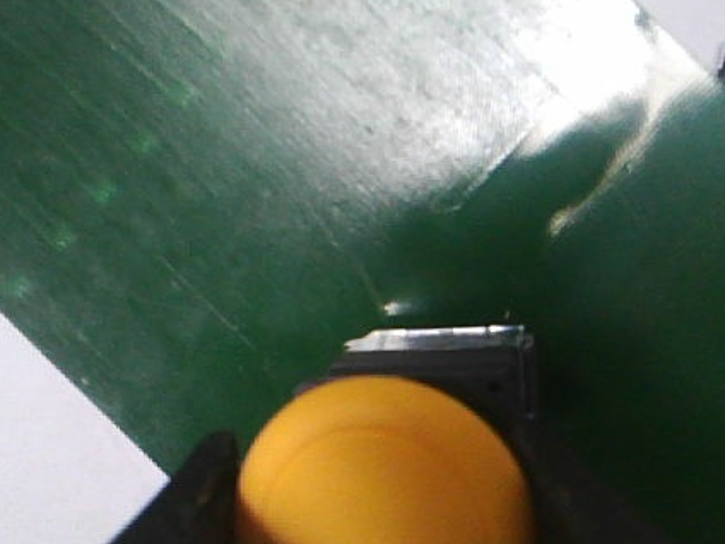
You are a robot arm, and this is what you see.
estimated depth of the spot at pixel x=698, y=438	181 millimeters.
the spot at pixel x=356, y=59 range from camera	185 millimeters.
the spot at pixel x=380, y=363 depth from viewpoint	127 millimeters.
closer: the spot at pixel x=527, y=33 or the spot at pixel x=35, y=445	The spot at pixel x=527, y=33.
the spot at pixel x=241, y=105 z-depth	190 millimeters.
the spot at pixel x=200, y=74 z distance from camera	191 millimeters.
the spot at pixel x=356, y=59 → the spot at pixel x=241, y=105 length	28 millimeters.
